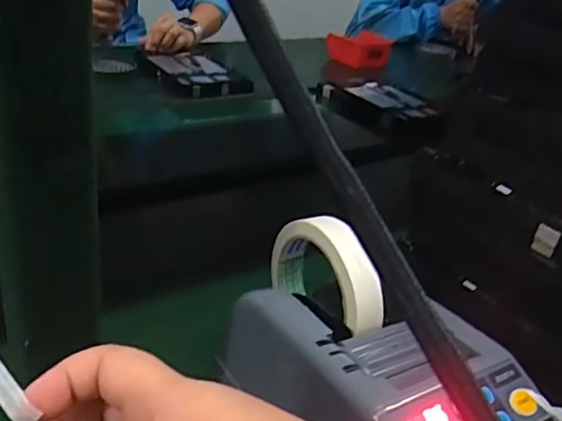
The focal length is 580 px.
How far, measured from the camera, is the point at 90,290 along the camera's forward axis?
0.973 feet

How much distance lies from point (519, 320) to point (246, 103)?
2.643ft

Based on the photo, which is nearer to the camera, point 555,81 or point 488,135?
point 555,81

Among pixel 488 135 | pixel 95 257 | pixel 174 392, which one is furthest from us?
pixel 488 135

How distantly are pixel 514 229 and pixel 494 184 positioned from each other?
0.035 m

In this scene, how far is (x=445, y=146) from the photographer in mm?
451

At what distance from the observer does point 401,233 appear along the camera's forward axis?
1.665 feet

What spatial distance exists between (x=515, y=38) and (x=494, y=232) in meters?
0.137

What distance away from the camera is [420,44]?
176.7 centimetres

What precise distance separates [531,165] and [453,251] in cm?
9.7

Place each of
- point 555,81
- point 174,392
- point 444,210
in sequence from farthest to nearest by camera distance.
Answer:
point 444,210 > point 555,81 > point 174,392

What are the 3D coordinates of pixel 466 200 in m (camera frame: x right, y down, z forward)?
(0.141, -0.008, 0.444)

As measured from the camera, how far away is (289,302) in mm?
362

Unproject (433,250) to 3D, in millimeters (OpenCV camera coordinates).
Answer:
(124, 32, 475)

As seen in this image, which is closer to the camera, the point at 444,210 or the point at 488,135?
the point at 488,135

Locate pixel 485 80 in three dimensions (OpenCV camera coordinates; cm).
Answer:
(14.5, -9.2, 41.3)

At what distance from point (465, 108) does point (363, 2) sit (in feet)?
4.973

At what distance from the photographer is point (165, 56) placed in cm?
124.9

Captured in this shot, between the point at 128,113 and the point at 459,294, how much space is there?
2.779 feet

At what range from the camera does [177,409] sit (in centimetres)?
19.2

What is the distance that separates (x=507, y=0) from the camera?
38.9 cm

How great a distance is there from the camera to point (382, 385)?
0.295 meters

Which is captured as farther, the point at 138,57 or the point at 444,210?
the point at 138,57
